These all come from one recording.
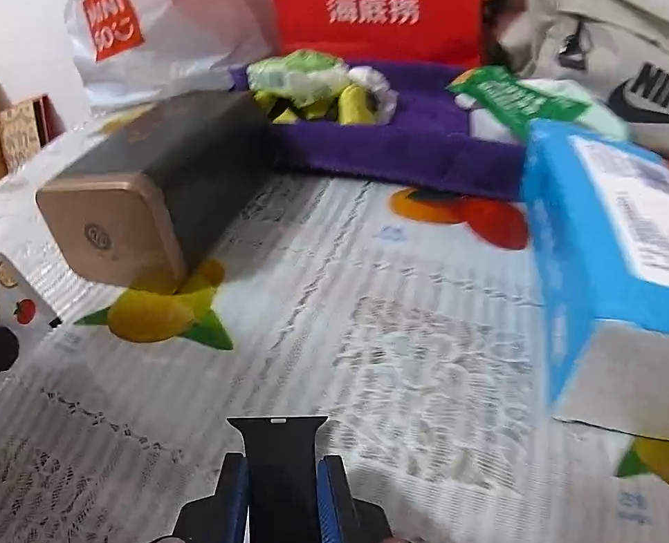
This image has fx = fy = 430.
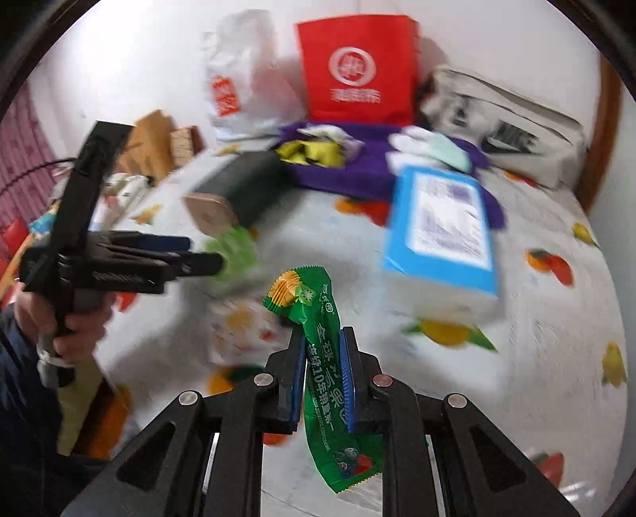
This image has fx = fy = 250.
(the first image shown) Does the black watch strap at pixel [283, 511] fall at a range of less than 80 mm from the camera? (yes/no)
no

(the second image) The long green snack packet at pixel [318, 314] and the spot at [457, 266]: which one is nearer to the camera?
the long green snack packet at pixel [318, 314]

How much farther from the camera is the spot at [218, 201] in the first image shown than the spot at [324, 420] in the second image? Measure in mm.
120 mm

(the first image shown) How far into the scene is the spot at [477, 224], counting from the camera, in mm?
232 mm

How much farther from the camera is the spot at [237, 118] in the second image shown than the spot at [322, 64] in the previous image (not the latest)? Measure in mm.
150 mm

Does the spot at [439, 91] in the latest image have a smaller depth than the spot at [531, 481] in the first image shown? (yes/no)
no

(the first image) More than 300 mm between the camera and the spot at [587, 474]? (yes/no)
no

